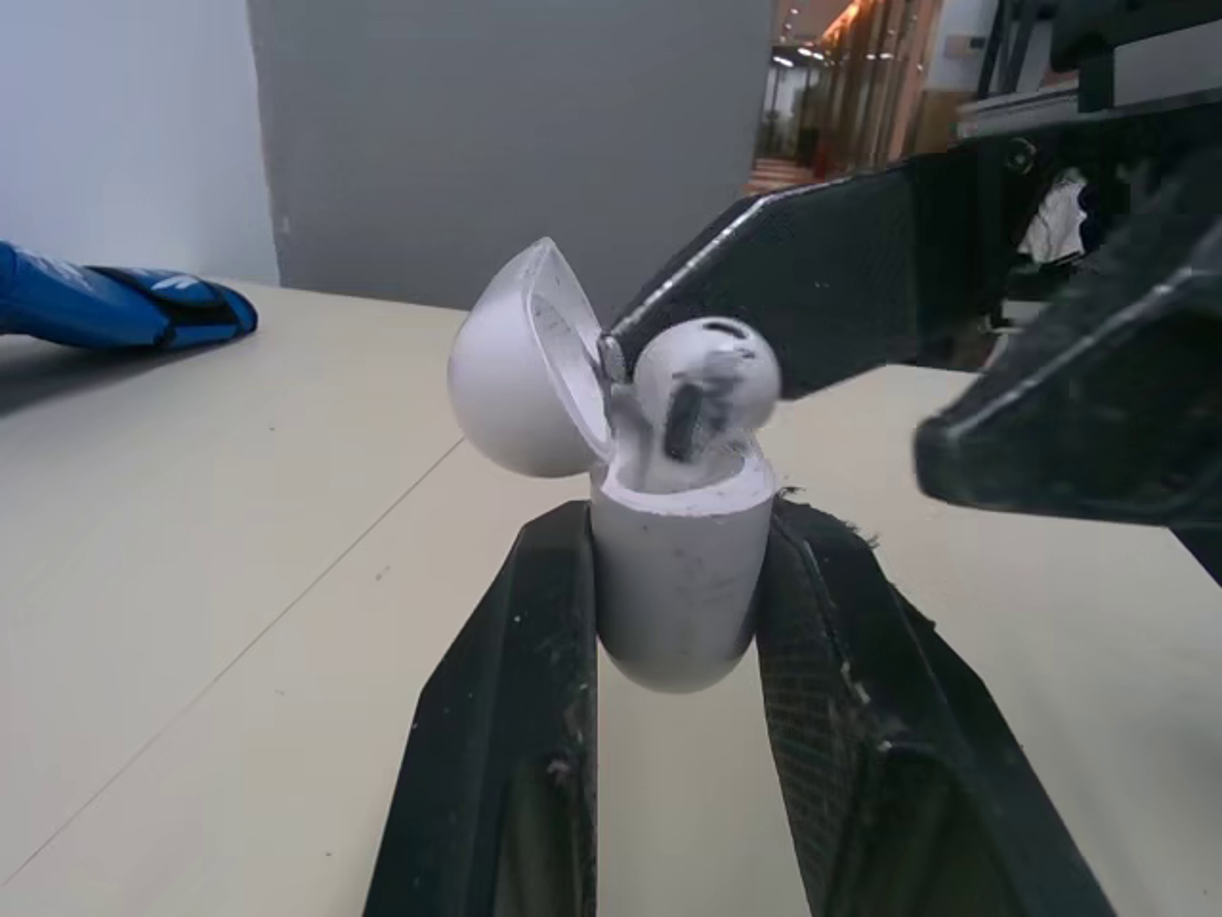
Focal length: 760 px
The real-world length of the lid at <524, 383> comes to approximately 2.4 centimeters.
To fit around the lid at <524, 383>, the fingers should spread 1.5 centimeters.
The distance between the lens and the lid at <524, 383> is 7.2 centimeters.
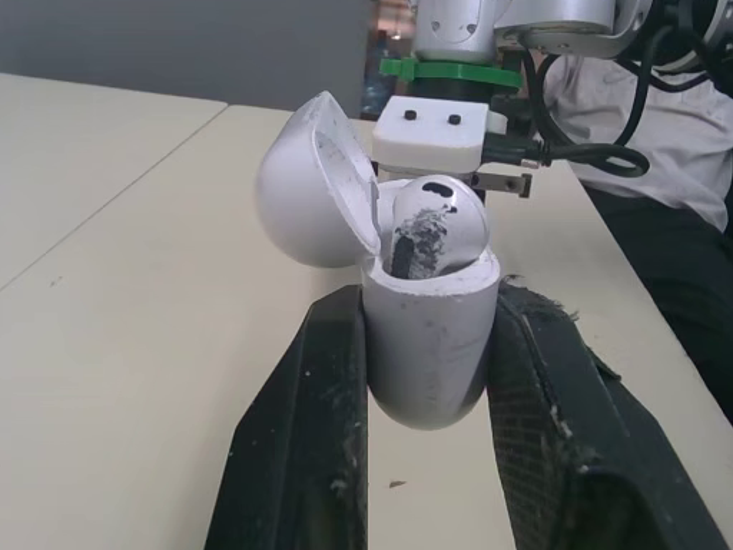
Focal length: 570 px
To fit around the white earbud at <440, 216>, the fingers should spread 1.4 centimeters.
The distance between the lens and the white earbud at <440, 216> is 7.9 centimeters.
